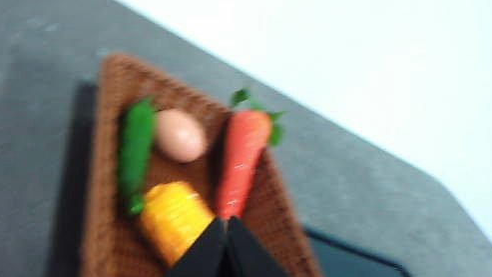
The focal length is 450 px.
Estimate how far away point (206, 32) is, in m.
0.841
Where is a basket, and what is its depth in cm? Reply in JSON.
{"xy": [104, 209], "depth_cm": 26.8}
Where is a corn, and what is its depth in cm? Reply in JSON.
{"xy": [172, 219], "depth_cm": 32.3}
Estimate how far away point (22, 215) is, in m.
0.319
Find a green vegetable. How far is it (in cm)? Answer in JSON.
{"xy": [136, 149], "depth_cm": 39.0}
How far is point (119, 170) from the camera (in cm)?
36.3
